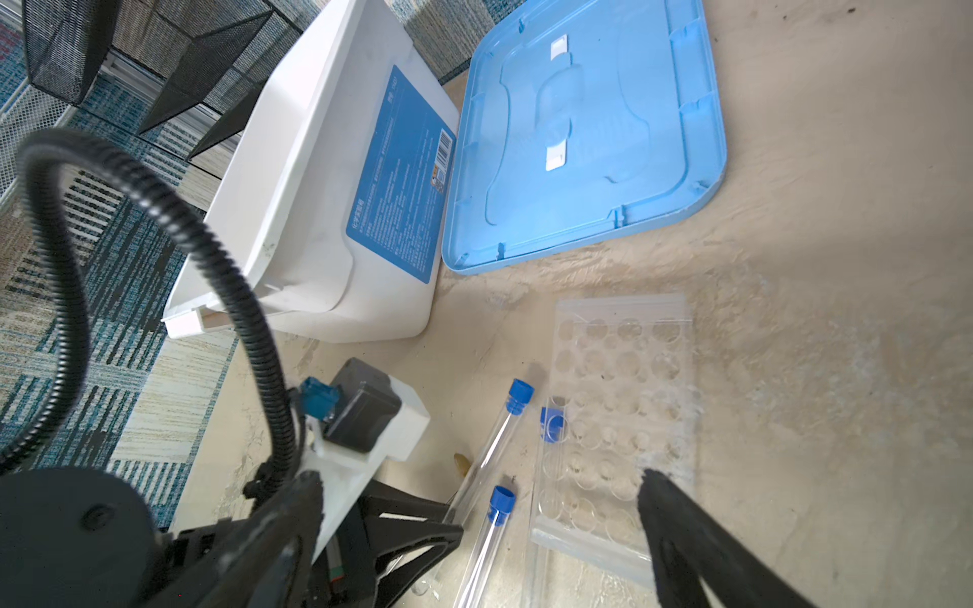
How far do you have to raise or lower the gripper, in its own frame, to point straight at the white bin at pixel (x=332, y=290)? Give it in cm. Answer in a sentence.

It's 2.5 cm down.

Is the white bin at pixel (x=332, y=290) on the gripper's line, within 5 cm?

no

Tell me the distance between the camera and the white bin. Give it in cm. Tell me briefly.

26.3 cm, roughly.

